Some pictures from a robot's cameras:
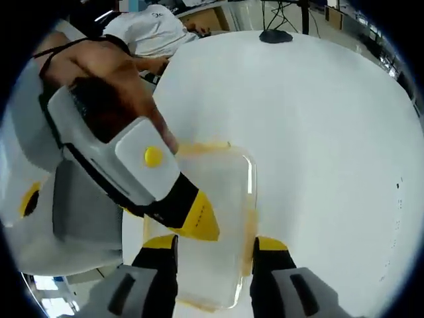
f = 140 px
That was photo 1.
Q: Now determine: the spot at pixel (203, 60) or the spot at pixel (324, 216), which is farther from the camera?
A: The spot at pixel (203, 60) is the more distant one.
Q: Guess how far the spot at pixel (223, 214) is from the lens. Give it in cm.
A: Roughly 18.6 centimeters from the viewpoint.
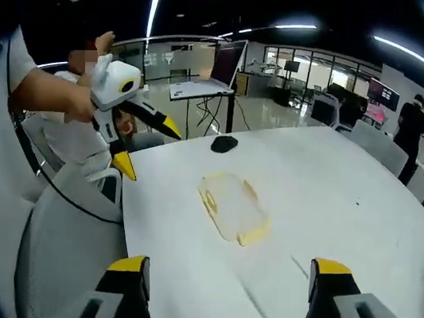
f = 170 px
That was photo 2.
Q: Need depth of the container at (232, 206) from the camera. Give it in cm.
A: 35.0 centimeters.
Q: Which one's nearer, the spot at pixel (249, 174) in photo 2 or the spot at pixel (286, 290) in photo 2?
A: The spot at pixel (286, 290) in photo 2 is closest.
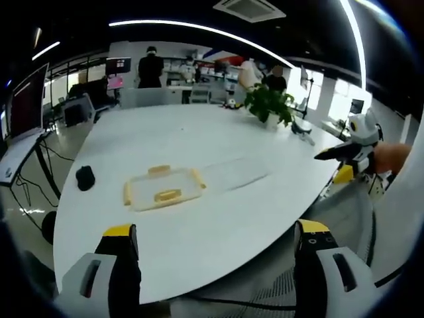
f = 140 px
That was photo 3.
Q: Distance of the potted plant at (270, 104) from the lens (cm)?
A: Its depth is about 78.5 centimeters.
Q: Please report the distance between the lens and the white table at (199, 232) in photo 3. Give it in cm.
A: The white table at (199, 232) in photo 3 sits about 24.6 centimeters away.
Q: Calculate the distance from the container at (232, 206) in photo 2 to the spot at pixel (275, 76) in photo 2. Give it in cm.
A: Estimated: 546.7 centimeters.
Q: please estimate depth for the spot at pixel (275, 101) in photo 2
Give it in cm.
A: Looks like 470.7 centimeters.
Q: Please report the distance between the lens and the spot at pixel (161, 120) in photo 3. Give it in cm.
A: Roughly 73.9 centimeters from the viewpoint.
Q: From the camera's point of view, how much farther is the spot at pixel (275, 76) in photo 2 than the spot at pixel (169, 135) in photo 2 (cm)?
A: 433.6 centimeters farther.
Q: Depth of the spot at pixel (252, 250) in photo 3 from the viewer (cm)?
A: It's about 22.1 centimeters away.
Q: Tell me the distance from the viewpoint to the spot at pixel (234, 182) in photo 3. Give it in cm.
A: About 38.8 centimeters.
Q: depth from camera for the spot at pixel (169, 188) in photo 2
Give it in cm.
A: 39.2 centimeters, roughly.
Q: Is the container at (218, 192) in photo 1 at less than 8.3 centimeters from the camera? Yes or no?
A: No.
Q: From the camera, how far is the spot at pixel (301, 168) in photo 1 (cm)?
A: Around 16.6 centimeters.
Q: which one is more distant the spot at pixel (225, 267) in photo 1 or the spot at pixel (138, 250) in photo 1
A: The spot at pixel (138, 250) in photo 1 is further.
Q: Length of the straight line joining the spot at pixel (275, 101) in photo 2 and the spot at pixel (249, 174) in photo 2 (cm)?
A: Roughly 498.1 centimeters.
